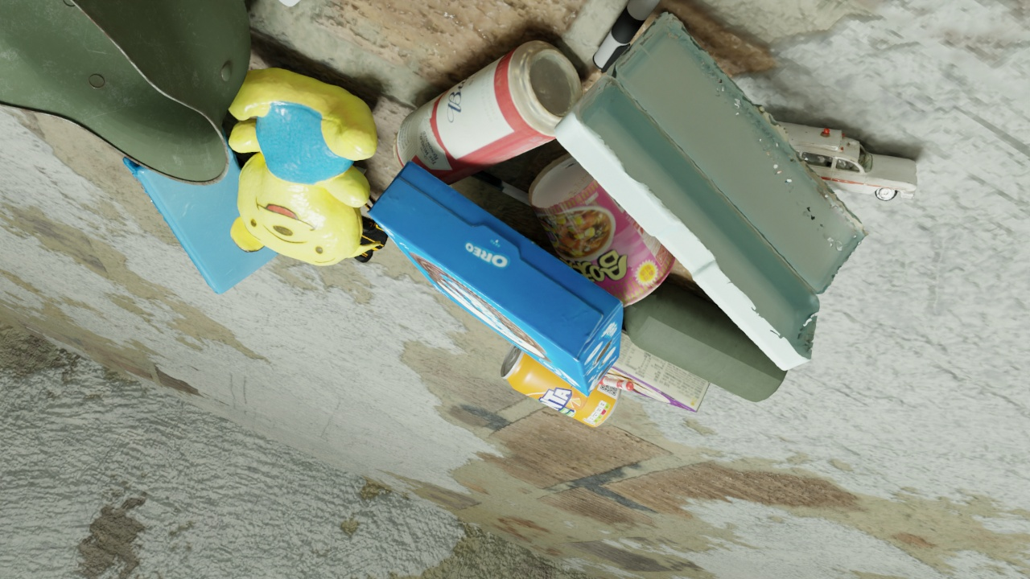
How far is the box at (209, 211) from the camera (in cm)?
77.9
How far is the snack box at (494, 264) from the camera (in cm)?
63.3
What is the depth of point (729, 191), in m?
0.42
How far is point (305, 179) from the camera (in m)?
0.64
